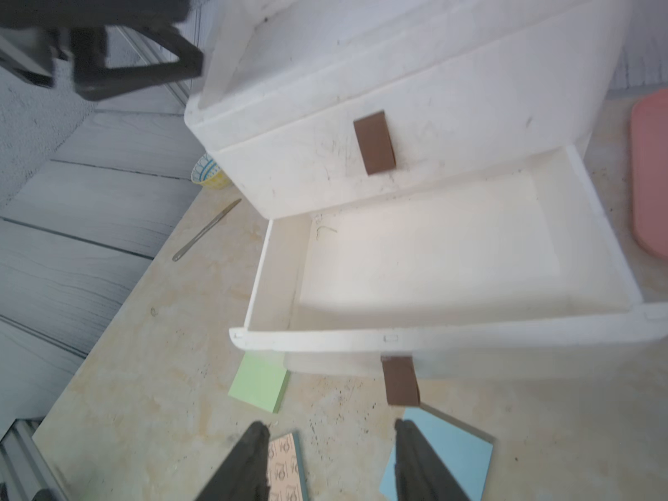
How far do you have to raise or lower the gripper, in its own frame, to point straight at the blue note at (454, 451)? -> down by 0.156 m
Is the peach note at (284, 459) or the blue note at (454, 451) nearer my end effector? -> the blue note
